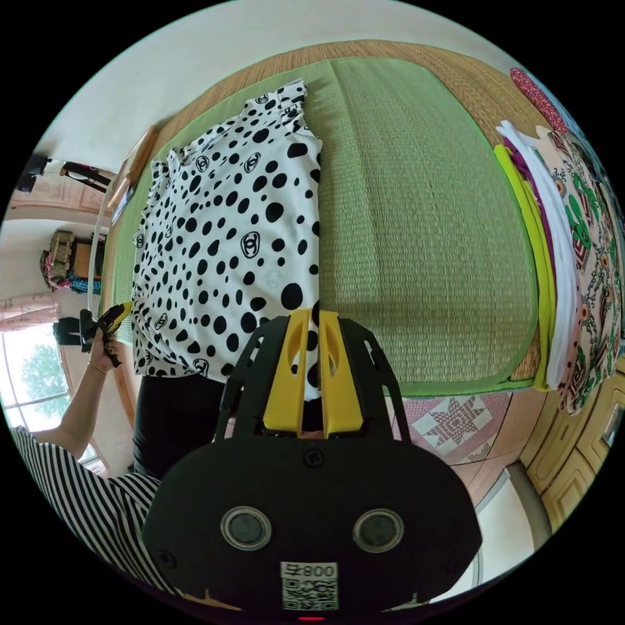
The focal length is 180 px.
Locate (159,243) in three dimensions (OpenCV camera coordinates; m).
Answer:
(-0.357, -0.173, 0.313)

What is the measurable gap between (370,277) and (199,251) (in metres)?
0.264

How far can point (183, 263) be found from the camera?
0.881ft

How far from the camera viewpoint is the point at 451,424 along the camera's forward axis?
60.6cm

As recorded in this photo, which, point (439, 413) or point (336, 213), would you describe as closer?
point (336, 213)

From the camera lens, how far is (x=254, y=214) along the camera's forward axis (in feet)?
0.722

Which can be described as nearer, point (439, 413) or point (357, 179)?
point (357, 179)

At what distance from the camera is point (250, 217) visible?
22.2 centimetres

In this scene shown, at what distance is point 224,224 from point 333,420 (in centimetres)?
29.1

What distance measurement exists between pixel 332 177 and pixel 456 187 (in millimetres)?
155

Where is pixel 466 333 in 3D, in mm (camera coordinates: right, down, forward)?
(162, 16, 153)

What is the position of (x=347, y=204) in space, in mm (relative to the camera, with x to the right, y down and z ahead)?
(39, -131, 186)

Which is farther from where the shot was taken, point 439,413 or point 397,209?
point 439,413

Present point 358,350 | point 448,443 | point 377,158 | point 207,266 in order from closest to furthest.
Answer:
point 358,350, point 377,158, point 207,266, point 448,443

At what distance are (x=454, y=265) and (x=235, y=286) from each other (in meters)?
0.265

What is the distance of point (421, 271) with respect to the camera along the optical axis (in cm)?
16.7

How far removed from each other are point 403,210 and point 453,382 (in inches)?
7.75

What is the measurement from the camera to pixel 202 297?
0.248m

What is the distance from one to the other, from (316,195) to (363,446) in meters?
0.231

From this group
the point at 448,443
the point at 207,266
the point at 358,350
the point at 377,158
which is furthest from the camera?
the point at 448,443

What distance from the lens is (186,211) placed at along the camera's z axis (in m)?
0.268

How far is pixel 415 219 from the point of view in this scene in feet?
0.540

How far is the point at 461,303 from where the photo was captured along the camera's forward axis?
0.154 metres
